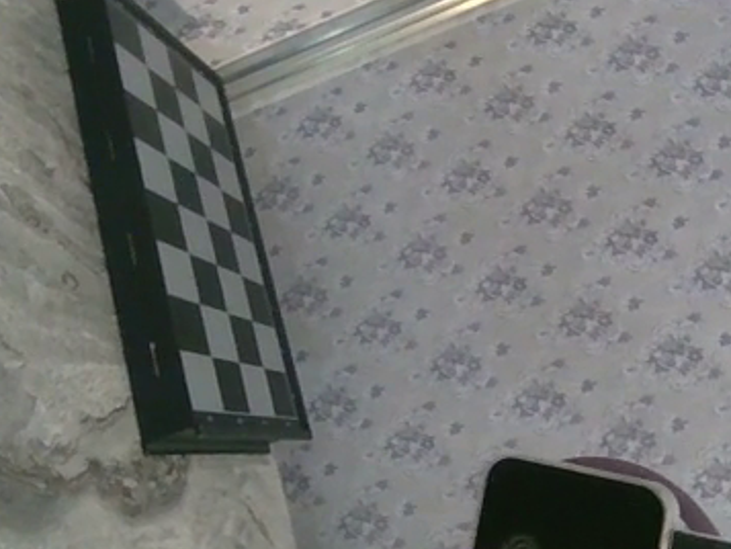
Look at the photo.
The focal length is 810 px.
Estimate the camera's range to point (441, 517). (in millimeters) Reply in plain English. Somewhere near 735 mm.
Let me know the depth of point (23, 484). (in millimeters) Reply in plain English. Looks like 428 mm.
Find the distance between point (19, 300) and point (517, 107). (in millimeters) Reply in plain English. About 507 mm, straight-line.
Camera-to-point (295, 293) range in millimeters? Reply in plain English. It's roughly 834 mm from the lens.
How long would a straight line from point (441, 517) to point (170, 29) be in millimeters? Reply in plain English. Best guess: 533 mm.
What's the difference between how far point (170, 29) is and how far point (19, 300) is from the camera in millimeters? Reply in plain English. About 330 mm.
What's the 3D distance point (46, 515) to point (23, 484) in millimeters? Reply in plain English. Straight line: 21 mm.
